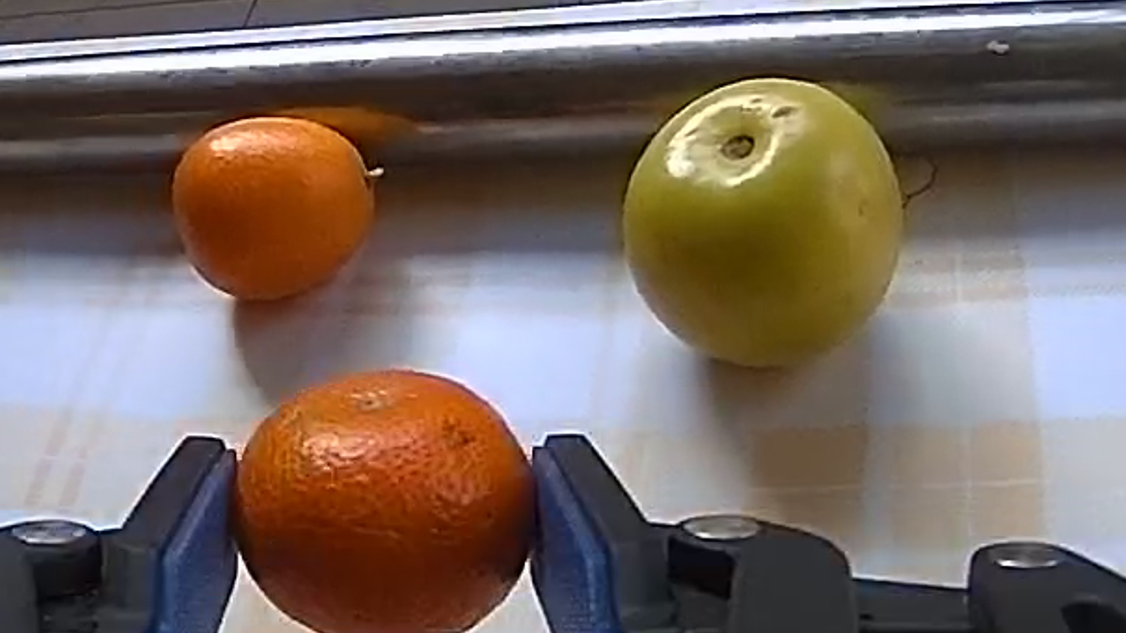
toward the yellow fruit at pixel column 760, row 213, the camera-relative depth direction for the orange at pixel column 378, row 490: farther
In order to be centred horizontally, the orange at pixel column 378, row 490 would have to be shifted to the right.
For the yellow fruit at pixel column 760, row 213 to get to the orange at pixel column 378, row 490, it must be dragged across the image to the left.
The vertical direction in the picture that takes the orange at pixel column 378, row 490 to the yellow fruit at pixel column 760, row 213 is up.
